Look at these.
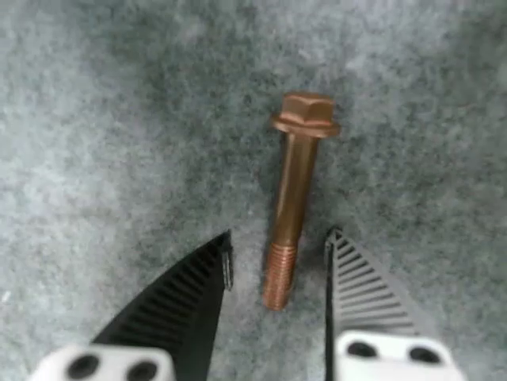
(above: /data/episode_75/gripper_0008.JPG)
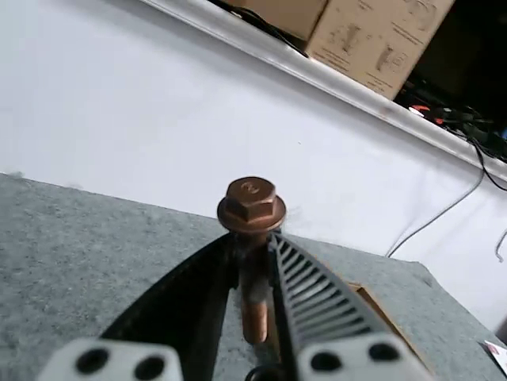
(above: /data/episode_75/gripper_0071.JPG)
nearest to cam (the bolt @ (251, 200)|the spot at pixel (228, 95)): The bolt @ (251, 200)
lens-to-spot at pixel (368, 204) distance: 25.6 inches
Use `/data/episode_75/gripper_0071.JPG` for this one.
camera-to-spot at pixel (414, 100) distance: 23.1 inches
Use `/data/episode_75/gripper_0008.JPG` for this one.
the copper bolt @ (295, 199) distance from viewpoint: 4.6 inches
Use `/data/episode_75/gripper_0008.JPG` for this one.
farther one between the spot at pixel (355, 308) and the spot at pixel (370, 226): The spot at pixel (370, 226)
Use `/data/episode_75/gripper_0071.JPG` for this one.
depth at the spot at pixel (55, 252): 12.9 inches
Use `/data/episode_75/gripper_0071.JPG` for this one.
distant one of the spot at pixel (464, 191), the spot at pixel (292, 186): The spot at pixel (464, 191)
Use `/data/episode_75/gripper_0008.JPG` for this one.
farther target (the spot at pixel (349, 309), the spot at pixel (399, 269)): The spot at pixel (399, 269)
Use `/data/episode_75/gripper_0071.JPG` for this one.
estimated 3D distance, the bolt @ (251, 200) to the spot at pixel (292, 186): 18.2 inches
